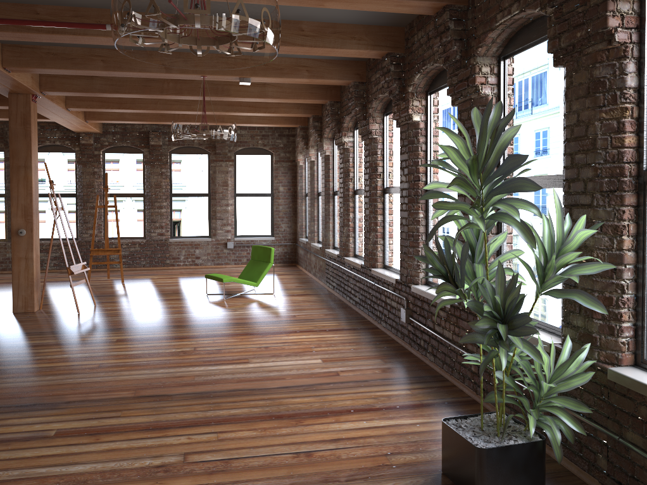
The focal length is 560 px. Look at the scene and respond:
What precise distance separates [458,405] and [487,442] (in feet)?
4.36

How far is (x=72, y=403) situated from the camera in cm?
445

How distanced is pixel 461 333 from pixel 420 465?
1576mm

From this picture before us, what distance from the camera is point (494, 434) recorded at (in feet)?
10.4

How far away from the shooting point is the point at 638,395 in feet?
9.20

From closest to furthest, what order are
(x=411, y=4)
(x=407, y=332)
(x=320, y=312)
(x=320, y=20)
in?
1. (x=411, y=4)
2. (x=320, y=20)
3. (x=407, y=332)
4. (x=320, y=312)

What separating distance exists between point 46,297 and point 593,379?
8557mm

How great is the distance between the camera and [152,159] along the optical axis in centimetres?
1273

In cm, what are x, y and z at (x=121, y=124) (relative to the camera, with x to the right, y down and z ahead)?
(-455, -266, 1254)

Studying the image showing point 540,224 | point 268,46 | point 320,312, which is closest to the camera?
point 268,46

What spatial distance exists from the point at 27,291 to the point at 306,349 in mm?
4472

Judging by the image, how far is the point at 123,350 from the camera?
5970 millimetres

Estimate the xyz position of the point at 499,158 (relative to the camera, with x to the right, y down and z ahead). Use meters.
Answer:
(0.89, -0.43, 2.81)

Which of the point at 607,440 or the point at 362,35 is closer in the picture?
the point at 607,440

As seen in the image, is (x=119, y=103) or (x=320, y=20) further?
(x=119, y=103)

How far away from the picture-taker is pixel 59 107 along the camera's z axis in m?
8.89

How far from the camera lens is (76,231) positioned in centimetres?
1271

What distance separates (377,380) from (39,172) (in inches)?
415

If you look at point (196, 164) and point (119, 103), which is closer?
point (119, 103)

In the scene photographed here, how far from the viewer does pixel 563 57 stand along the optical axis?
3.29 meters

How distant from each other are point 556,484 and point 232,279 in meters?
6.44

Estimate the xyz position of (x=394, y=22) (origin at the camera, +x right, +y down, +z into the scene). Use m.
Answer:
(0.72, -2.24, 5.62)

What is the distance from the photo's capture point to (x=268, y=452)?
358 centimetres
